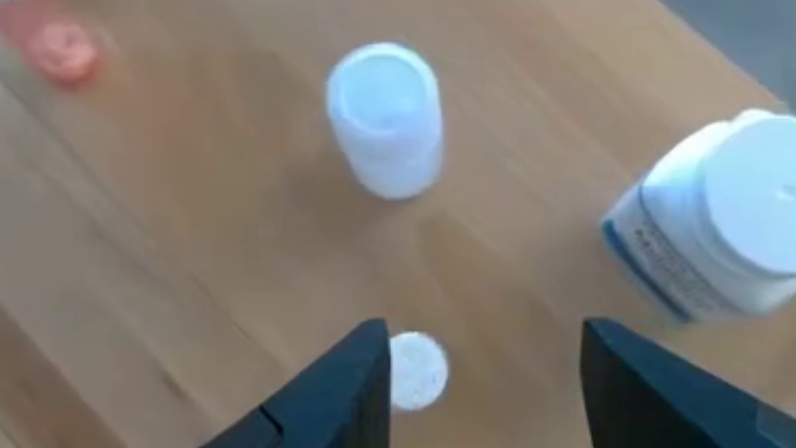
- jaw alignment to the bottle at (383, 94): 24 millimetres to the left / 25 millimetres up.
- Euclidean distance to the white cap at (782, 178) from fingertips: 93 millimetres.
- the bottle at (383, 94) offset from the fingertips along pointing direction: 94 millimetres.
